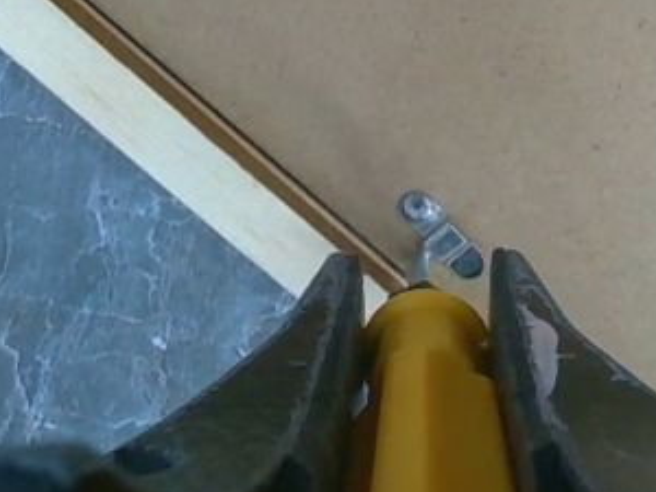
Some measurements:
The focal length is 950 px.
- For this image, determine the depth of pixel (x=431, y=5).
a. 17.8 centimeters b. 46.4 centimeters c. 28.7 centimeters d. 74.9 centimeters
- a.
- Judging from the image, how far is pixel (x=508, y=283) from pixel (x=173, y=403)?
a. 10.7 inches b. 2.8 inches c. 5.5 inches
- c.
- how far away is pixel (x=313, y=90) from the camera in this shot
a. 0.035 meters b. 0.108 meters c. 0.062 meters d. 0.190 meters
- d.
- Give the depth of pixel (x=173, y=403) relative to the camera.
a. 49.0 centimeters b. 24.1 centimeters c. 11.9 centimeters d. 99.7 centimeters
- b.
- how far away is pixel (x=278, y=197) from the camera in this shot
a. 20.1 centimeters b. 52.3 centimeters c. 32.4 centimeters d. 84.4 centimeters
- a.
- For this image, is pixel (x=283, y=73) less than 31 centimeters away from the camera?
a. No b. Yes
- b.
